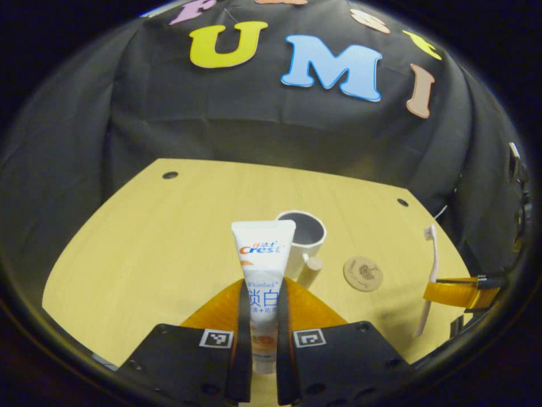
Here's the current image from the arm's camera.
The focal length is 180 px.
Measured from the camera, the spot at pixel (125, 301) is 7.6 inches away.
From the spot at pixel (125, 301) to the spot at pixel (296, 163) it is 29.5 inches.
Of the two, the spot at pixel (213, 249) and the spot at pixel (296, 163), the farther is the spot at pixel (296, 163).
